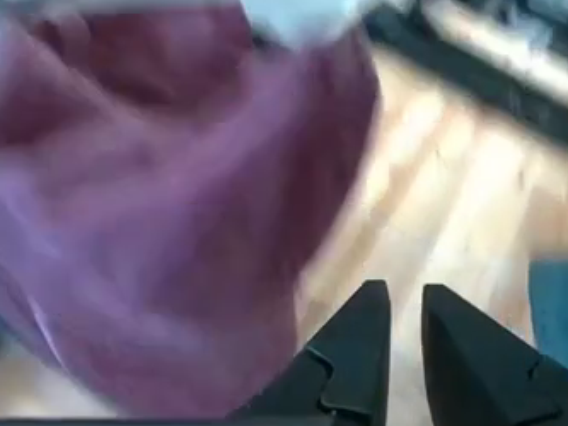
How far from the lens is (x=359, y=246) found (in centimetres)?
41.5

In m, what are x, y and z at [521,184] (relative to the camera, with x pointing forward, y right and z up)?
(0.500, 0.226, 0.027)

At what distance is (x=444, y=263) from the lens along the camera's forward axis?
42.1 cm

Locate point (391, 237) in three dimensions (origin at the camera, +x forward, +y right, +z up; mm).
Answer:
(428, 85, -19)

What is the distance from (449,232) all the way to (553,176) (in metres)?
0.162

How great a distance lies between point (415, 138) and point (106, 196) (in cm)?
35.9

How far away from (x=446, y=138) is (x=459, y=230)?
4.62 inches

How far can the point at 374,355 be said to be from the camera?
7.2 centimetres

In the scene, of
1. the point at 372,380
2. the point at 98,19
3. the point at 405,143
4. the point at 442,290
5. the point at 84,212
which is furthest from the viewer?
the point at 405,143

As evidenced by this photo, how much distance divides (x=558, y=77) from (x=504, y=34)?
0.303 feet

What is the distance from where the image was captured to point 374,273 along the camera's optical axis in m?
0.403

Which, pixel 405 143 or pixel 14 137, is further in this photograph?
pixel 405 143

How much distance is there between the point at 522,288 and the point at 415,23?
1.239ft

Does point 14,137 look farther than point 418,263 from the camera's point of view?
No

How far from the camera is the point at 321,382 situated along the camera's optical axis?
0.066 m

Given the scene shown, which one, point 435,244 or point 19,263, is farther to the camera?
point 435,244

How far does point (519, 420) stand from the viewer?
57mm

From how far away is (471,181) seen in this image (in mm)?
489

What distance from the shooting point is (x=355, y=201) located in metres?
0.446

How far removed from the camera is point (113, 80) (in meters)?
0.276

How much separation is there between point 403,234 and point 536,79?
341mm

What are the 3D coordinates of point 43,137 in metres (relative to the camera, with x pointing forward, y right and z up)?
(0.236, -0.095, 0.030)

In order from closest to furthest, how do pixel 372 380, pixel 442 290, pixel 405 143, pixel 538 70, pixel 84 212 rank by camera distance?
pixel 372 380 → pixel 442 290 → pixel 84 212 → pixel 405 143 → pixel 538 70
